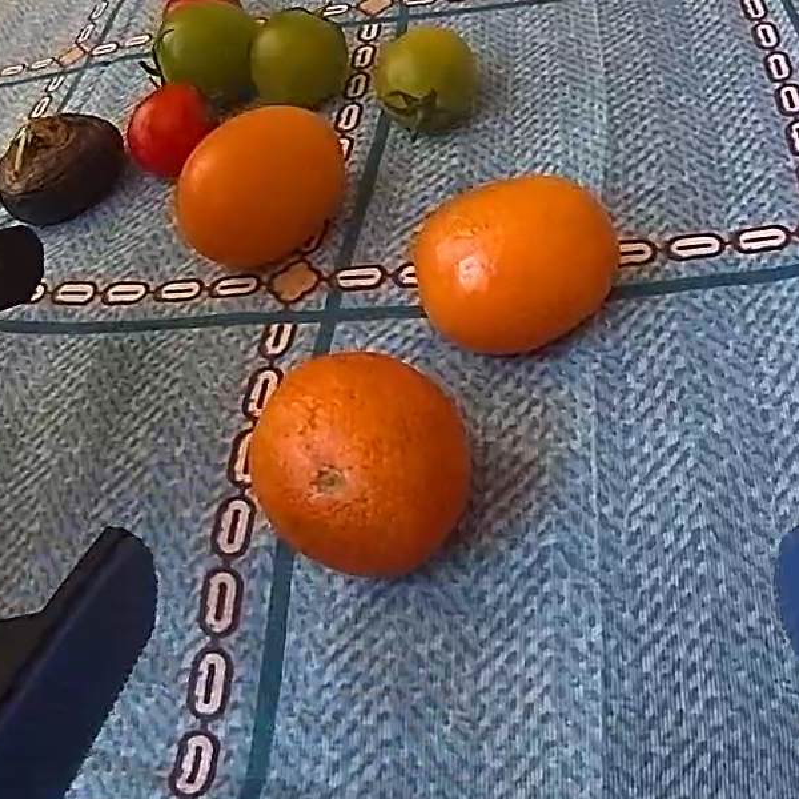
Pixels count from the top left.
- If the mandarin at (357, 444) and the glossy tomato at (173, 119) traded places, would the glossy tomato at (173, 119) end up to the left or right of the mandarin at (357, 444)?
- right
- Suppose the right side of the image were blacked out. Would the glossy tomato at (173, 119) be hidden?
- no
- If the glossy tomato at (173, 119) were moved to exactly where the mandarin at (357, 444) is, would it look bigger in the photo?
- yes
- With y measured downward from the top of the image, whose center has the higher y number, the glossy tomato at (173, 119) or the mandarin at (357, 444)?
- the mandarin
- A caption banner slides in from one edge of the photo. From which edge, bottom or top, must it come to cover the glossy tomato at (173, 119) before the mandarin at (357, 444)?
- top
